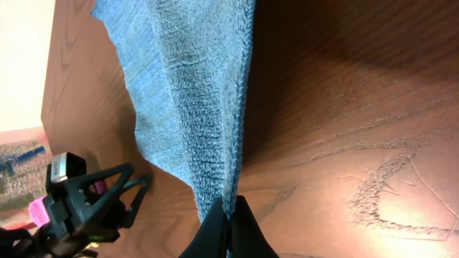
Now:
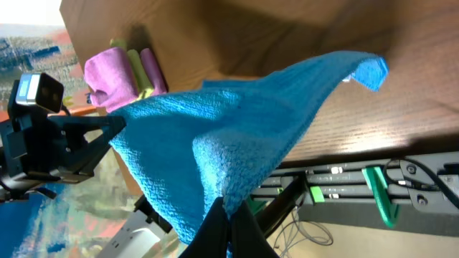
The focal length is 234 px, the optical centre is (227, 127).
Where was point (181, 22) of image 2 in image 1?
[119, 164]
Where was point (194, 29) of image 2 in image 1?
hidden
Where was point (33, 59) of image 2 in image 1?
[16, 164]
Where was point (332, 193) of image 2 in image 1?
out of view
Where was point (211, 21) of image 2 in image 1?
[142, 173]
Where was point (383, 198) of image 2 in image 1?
out of view
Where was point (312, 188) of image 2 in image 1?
out of view
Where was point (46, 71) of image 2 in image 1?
[29, 174]
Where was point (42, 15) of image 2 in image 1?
[28, 121]
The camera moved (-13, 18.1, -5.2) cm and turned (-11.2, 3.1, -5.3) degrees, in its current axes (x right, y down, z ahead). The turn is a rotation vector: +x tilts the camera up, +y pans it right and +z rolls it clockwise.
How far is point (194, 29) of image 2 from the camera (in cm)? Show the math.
Same point in image 1: hidden, so can't triangulate
Depth by eye ~ 45.6 cm
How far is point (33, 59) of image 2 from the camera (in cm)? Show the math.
Same point in image 1: (16, 164)
Lens distortion: small
Corrected for the turn = (16, 164) rotated by (11.2, -3.1, 5.3) degrees = (-8, 98)
Disparity in x = -8 - 33 = -41 px
Pixels from centre = -8 - 227 = -235 px
Depth = (focal length * move right - pixels from centre * move ahead) / disparity = (234 * (-13) - (-235) * (-5.2)) / (-41) = (-3042 - 1222) / (-41) = -4264 / (-41) = 104.0 cm
